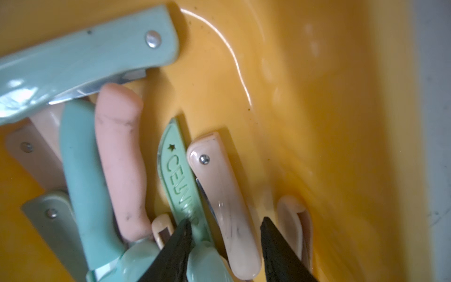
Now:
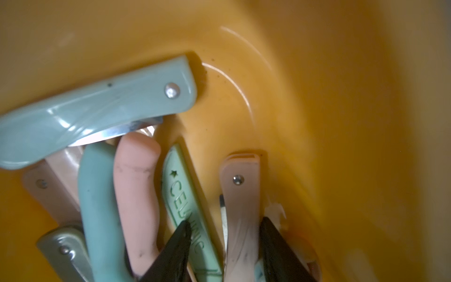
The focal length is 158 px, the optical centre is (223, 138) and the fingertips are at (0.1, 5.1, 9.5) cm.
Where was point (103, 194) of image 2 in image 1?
[87, 152]
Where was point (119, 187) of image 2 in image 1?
[101, 141]
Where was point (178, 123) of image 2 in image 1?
[165, 81]
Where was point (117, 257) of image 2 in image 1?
[104, 220]
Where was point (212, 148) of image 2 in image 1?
[200, 105]
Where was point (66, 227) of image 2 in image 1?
[53, 190]
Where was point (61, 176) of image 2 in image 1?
[48, 139]
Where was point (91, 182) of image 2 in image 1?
[74, 139]
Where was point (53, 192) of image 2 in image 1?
[40, 156]
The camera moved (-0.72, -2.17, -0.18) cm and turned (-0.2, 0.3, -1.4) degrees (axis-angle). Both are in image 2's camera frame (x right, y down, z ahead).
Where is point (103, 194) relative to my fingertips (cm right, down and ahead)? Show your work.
In image 1: (87, 152)
Lens distortion: small
With the camera's turn undone = (87, 152) rotated by (0.2, -0.3, 1.4) degrees = (85, 148)
Parallax in y = 148 − 194 = -46 px
Pixels from centre = 148 − 138 = 10 px
Depth = (focal length × move down − pixels from centre × move ahead) ÷ parallax = (158 × (-2.17) − 10 × (-0.18)) ÷ (-46) = (-342.86 − (-1.8)) ÷ (-46) = -341.06 ÷ (-46) = 7.4 cm
Right of the camera = (x − centre x) × depth ÷ focal length = (103 − 223) × 7.4 ÷ 158 = -5.6 cm
Down from the camera = (y − centre y) × depth ÷ focal length = (194 − 138) × 7.4 ÷ 158 = 2.6 cm
From the fingertips = (right, down, depth) − fingertips = (-5.6, 2.6, 7.4) − (0.1, 5.1, 9.5) = (-5.7, -2.5, -2.1) cm
If I closed now, would that point be between the fingertips? no
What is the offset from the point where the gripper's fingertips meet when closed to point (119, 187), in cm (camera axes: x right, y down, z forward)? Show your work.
In image 1: (101, 141)
Lens distortion: small
With the camera's turn undone = (101, 141) rotated by (0.2, -0.3, 1.4) degrees = (100, 137)
Parallax in y = 137 − 187 = -50 px
Pixels from centre = 137 − 138 = -1 px
Depth = (focal length × move down − pixels from centre × move ahead) ÷ parallax = (158 × (-2.17) − (-1) × (-0.18)) ÷ (-50) = (-342.86 − 0.18) ÷ (-50) = -343.04 ÷ (-50) = 6.9 cm
Right of the camera = (x − centre x) × depth ÷ focal length = (119 − 223) × 6.9 ÷ 158 = -4.5 cm
Down from the camera = (y − centre y) × depth ÷ focal length = (187 − 138) × 6.9 ÷ 158 = 2.1 cm
From the fingertips = (right, down, depth) − fingertips = (-4.5, 2.1, 6.9) − (0.1, 5.1, 9.5) = (-4.6, -3.0, -2.6) cm
If I closed now, would that point be between the fingertips? no
